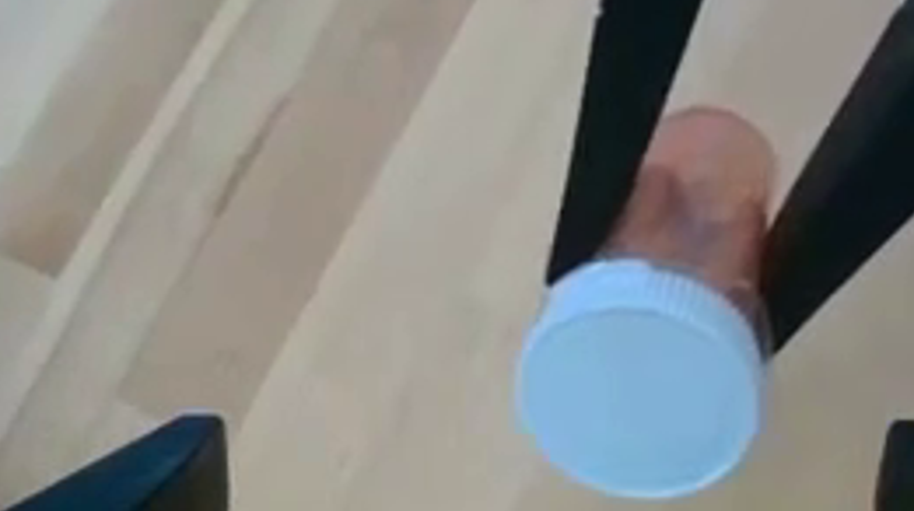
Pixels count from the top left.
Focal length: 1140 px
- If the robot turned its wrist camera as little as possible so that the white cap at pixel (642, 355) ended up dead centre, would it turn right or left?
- right
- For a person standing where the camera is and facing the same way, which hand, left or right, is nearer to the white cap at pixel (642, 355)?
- right
